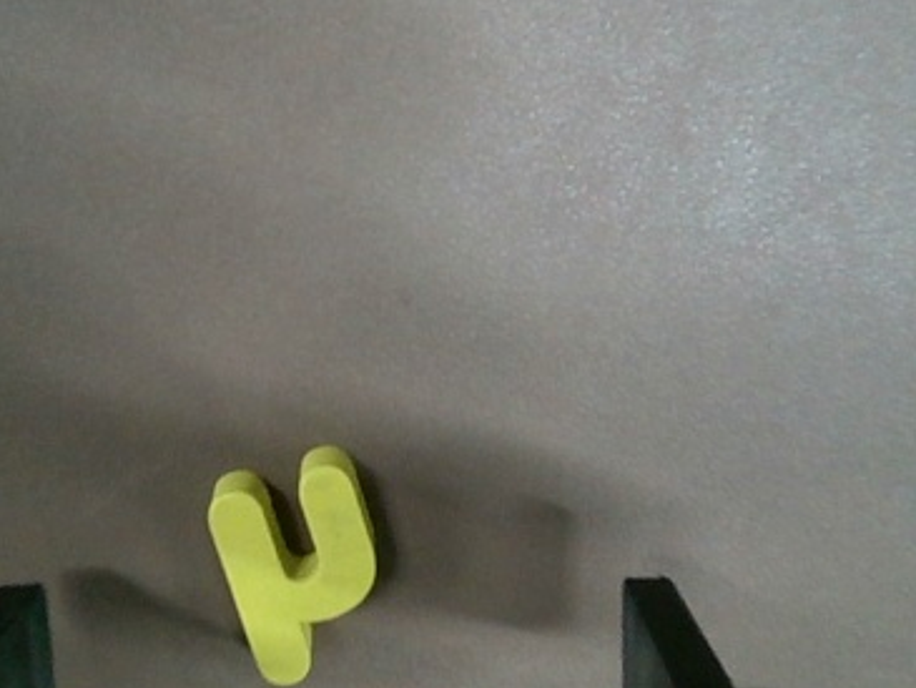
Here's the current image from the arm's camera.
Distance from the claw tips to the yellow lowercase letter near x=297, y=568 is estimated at 1.3 centimeters.
